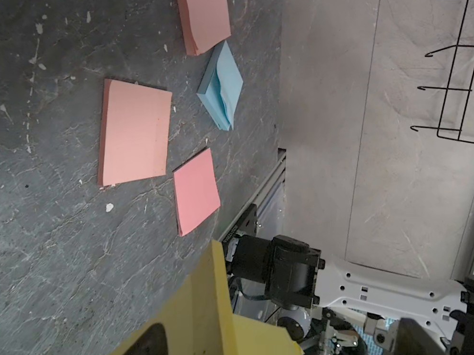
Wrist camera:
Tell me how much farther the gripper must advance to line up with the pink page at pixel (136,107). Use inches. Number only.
7.5
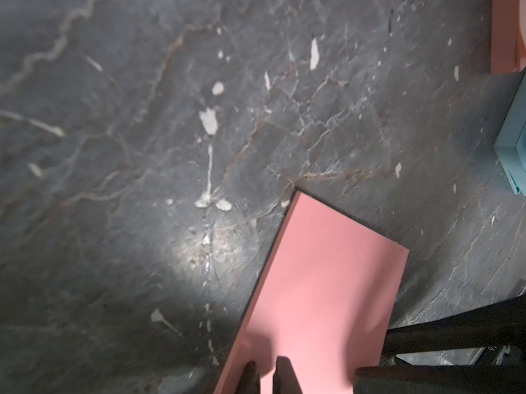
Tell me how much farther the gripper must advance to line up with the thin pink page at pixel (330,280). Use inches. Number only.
0.8
